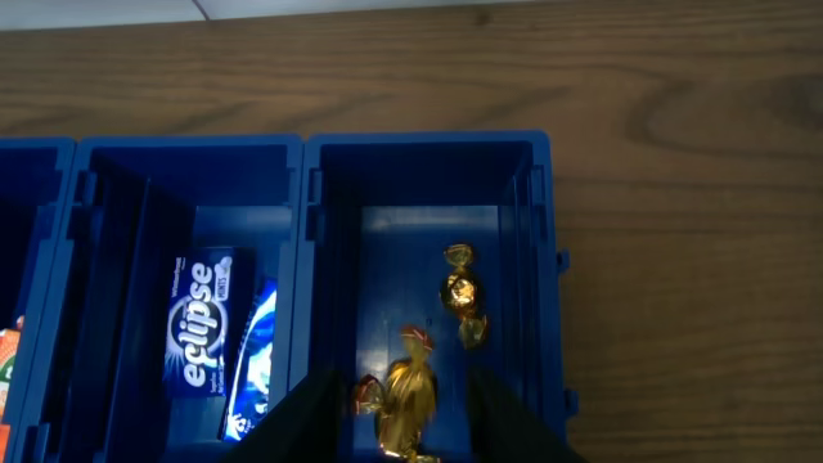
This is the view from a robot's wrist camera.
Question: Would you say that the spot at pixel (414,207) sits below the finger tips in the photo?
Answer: No.

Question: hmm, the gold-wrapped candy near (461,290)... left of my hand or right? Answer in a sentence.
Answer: It's right for the gold-wrapped candy near (461,290).

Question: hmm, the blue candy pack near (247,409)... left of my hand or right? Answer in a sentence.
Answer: It's left for the blue candy pack near (247,409).

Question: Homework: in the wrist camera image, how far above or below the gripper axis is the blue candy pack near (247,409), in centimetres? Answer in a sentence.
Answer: You need 9.5 cm down.

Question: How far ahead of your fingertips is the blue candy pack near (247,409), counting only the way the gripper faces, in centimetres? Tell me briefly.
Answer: 6.3 cm in the pointing direction.

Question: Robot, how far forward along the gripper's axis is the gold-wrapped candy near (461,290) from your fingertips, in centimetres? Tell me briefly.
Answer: 11.3 cm or so.

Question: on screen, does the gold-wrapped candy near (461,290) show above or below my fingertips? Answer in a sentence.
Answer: In the frame, the gold-wrapped candy near (461,290) is above the fingertips.

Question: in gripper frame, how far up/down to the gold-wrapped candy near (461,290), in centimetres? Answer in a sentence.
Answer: It's 5.9 cm down.

